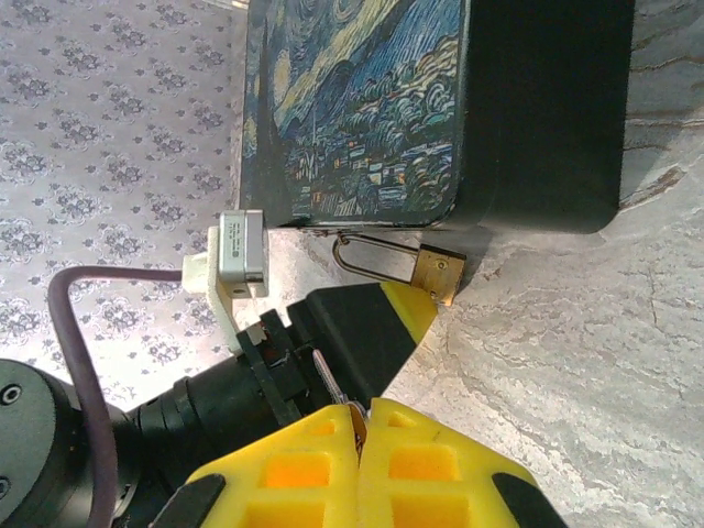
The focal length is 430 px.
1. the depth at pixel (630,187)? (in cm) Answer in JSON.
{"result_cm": 16.1}
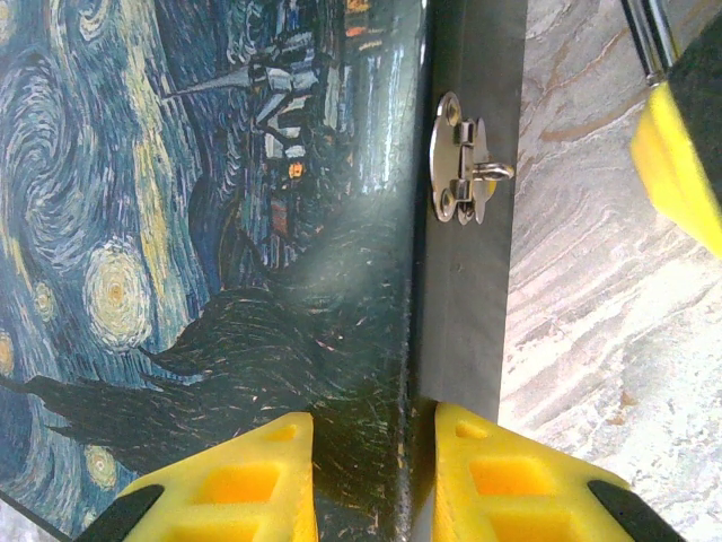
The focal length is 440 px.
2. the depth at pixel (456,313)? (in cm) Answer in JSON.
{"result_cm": 9.4}
